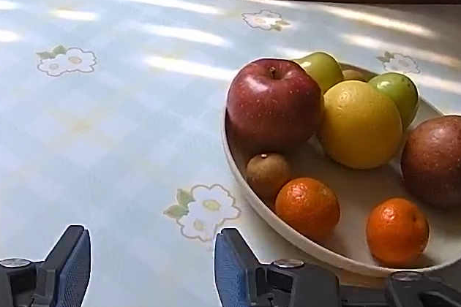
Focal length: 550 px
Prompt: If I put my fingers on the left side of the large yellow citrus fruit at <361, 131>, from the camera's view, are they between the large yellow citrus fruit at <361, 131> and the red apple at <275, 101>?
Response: yes

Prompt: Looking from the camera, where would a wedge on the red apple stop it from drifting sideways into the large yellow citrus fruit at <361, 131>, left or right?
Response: right

